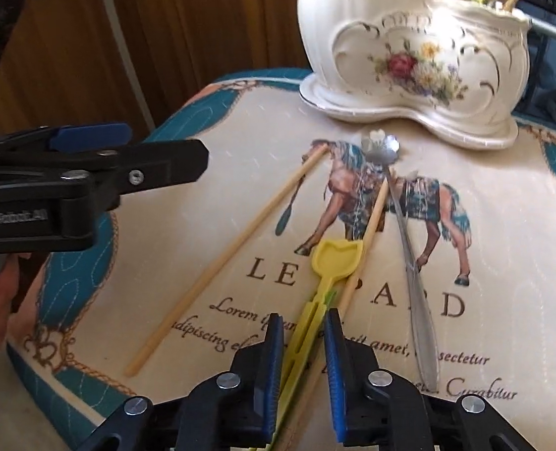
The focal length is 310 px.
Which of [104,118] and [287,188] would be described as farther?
[104,118]

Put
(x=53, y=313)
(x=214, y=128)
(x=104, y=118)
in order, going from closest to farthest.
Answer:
(x=53, y=313)
(x=214, y=128)
(x=104, y=118)

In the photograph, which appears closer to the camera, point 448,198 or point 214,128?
point 448,198

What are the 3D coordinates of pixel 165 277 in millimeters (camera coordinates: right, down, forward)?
(-64, 29, 162)

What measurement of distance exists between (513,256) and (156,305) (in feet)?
0.659

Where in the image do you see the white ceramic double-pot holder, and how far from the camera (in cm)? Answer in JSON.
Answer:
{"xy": [409, 39], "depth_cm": 15.6}

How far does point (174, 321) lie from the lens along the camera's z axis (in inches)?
5.65

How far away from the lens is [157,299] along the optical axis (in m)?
0.153

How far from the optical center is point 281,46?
0.433m

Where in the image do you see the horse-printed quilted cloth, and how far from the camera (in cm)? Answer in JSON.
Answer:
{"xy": [527, 267], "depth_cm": 12.9}

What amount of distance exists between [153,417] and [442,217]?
0.173m

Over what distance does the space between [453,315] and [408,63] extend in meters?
0.158

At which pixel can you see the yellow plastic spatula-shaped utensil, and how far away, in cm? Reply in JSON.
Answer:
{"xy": [305, 310], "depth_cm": 13.6}

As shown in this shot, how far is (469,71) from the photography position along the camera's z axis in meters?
0.143

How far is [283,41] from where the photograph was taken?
16.84 inches

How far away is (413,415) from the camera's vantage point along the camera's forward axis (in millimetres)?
55

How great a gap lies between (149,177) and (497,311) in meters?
0.166

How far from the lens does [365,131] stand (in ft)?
0.736

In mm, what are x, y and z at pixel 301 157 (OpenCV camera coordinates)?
(16, -48, 214)

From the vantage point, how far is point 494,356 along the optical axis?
0.104 m
